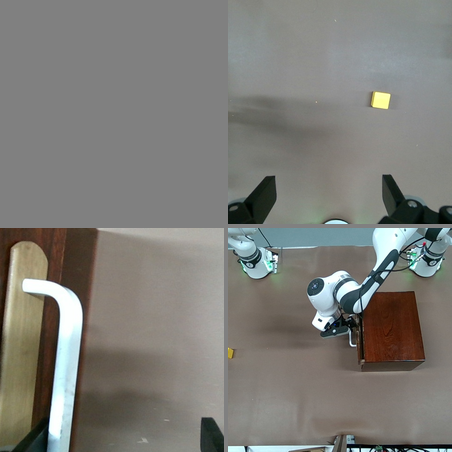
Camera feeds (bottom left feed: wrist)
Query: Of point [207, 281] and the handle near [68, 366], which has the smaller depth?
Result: handle near [68, 366]
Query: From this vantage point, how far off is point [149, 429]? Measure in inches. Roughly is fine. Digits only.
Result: 11
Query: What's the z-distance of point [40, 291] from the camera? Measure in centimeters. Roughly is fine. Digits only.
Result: 14
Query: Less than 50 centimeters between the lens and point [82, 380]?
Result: Yes.
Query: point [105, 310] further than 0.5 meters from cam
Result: No.
